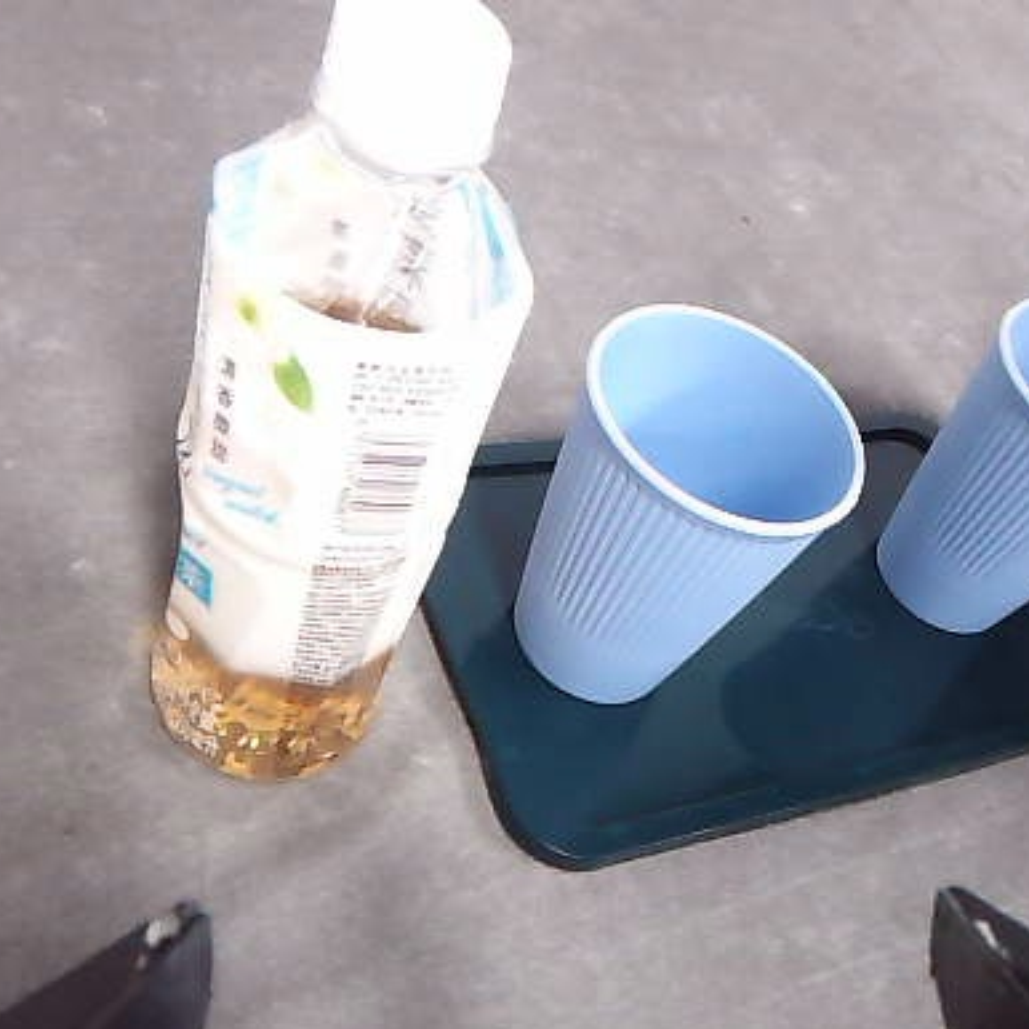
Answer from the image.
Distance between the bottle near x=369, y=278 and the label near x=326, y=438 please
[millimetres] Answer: ~31 mm
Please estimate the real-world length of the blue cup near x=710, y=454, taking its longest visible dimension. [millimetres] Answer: ~116 mm
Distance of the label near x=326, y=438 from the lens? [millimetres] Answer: ~231 mm
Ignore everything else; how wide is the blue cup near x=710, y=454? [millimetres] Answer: ~71 mm
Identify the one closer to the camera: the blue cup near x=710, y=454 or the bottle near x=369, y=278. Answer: The bottle
